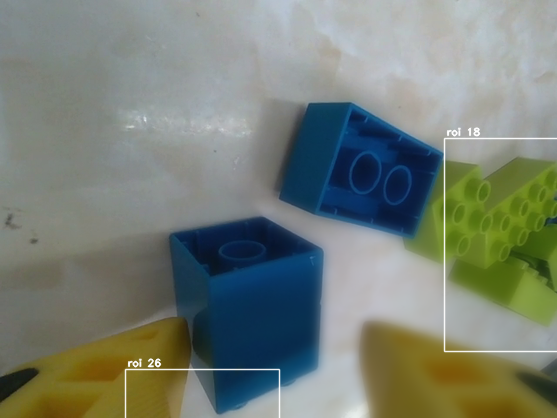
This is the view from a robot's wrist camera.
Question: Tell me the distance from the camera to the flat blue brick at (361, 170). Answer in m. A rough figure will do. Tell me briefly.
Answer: Around 0.11 m.

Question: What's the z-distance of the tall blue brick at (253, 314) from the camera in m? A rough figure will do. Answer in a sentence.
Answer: It's about 0.08 m away.

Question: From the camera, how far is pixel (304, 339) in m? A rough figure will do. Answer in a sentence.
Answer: I'd estimate 0.09 m.

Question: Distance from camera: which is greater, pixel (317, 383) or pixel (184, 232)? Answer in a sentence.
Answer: Pixel (317, 383) sits farther back.

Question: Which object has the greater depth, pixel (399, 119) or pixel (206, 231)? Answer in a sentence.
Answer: Pixel (399, 119) is the more distant one.

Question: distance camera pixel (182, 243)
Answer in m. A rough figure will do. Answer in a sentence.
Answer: The camera is 0.09 m from pixel (182, 243).

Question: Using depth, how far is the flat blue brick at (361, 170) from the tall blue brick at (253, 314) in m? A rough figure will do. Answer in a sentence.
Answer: I'd say 0.06 m.

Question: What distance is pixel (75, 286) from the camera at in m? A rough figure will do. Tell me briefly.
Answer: About 0.09 m.

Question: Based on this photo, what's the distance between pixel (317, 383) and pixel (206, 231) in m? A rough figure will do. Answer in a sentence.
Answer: They're about 0.09 m apart.

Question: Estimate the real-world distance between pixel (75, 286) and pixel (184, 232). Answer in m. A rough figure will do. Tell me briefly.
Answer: ~0.03 m

